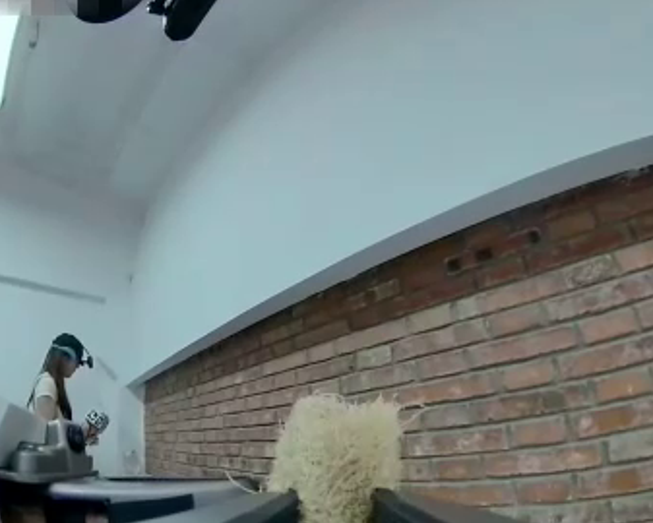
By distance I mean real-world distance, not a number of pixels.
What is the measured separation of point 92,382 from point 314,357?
6.680ft

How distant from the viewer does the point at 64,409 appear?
1190 mm

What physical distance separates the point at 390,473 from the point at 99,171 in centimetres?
322.5

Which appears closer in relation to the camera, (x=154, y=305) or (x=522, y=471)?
(x=522, y=471)

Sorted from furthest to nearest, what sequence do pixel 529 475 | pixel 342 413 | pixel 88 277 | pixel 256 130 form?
pixel 88 277 > pixel 256 130 > pixel 529 475 > pixel 342 413

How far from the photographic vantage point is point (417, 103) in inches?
31.59

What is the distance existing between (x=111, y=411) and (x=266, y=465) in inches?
67.67

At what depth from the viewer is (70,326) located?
6.091 feet

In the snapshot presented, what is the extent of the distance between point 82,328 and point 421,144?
8.477ft

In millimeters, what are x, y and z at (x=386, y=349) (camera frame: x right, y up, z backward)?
(160, -228, -738)

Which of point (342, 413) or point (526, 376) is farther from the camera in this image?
point (526, 376)

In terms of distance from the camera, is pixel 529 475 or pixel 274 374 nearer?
pixel 529 475

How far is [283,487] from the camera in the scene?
0.086 m

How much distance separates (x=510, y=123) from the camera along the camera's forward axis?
1.952 ft

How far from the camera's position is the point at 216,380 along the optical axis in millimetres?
1261

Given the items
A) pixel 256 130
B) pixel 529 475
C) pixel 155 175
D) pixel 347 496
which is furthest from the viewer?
pixel 155 175

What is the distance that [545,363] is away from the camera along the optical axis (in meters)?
0.482

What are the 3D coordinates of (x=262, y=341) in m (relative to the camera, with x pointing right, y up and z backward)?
(-0.255, -0.308, -1.107)

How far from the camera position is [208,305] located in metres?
1.204

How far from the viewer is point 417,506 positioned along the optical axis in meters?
0.067

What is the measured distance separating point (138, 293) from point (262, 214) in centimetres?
167.5

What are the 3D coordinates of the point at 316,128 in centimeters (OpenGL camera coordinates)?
(-3.6, 48.8, -109.0)

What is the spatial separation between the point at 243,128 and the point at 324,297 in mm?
1161
